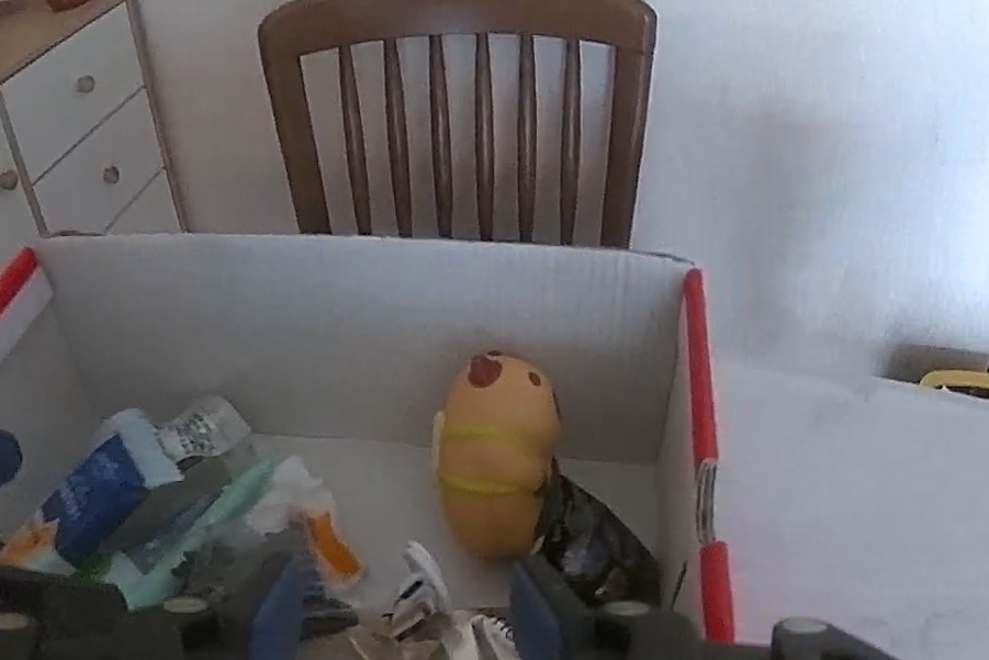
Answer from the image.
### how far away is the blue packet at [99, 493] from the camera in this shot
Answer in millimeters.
280mm

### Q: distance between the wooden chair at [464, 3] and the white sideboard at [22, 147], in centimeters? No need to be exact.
53cm

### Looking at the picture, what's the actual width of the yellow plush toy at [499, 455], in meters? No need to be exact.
0.04m

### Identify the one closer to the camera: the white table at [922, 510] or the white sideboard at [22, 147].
The white table

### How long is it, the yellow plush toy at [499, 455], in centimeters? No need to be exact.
7cm

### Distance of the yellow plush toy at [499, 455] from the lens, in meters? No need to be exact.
0.29m

